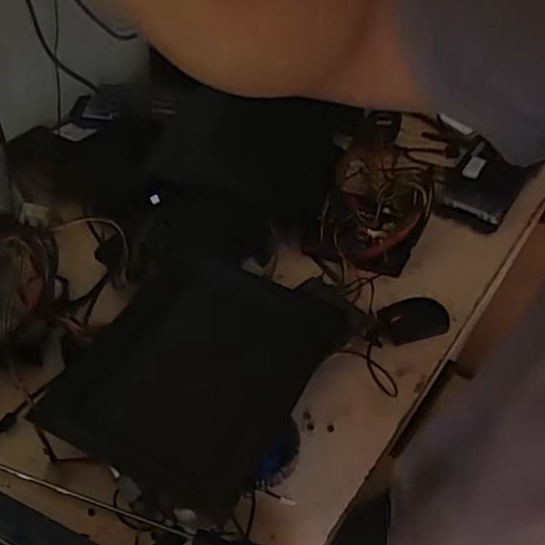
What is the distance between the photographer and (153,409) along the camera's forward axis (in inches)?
23.33

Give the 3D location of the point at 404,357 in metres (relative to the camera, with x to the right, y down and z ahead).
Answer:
(0.161, 0.108, 0.751)

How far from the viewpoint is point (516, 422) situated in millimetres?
293

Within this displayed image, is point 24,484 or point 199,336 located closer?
point 24,484

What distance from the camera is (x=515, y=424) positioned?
0.965 ft

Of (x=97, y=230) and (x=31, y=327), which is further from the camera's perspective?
(x=97, y=230)

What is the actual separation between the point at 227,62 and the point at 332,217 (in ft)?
1.944

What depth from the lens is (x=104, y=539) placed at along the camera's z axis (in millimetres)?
543

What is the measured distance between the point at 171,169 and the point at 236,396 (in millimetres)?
356

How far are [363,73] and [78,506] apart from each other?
1.576ft

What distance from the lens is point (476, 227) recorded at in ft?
2.929

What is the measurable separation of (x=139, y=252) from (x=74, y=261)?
0.292ft

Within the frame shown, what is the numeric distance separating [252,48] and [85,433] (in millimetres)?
420

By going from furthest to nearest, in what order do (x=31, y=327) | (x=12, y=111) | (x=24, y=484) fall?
(x=12, y=111), (x=31, y=327), (x=24, y=484)

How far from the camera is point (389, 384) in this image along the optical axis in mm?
678

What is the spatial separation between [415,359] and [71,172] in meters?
0.539

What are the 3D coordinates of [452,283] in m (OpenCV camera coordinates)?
(0.231, 0.020, 0.818)

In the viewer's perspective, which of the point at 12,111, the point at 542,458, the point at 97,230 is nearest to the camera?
the point at 542,458

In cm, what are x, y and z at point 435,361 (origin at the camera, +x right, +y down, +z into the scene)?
(19.9, 11.3, 75.3)

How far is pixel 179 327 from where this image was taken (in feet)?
2.215

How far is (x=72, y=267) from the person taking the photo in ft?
2.524

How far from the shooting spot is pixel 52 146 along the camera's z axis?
0.876 meters

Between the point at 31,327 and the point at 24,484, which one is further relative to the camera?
the point at 31,327
